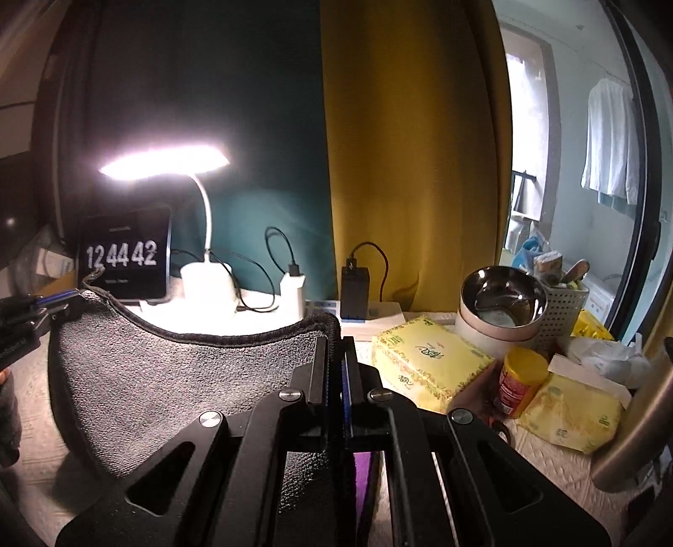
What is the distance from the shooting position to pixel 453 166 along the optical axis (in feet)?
0.925

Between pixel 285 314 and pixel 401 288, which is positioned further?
pixel 401 288

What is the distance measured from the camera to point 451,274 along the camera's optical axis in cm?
35.5

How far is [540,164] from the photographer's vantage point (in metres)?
1.405

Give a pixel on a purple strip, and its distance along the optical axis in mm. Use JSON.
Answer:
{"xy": [364, 467], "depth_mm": 177}

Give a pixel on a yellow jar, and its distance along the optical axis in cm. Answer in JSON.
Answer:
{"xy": [524, 383], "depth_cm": 19.0}

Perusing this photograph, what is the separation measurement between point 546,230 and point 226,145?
7.345 feet

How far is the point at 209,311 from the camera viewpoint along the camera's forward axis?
38.4cm

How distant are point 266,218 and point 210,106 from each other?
0.214 metres

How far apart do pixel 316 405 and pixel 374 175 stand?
32.8 centimetres

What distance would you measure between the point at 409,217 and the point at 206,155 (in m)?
0.265

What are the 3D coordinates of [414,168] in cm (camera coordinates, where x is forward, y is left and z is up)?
(30.4, -10.6, 13.8)

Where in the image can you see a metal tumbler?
(639, 425)

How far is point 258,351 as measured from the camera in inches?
6.09

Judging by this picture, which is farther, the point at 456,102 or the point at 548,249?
the point at 548,249

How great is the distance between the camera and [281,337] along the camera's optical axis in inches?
6.23

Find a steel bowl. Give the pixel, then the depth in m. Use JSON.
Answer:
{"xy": [501, 307], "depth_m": 0.278}

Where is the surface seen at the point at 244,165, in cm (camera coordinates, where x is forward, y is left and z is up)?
(35.0, 13.3, 16.4)

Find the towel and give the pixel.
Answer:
(177,379)

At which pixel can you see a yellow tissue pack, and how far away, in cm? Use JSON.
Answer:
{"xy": [429, 366], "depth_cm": 23.5}

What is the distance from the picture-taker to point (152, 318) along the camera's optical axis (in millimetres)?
362

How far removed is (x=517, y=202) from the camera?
1.776 m

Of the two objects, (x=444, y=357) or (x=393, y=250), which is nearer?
(x=444, y=357)
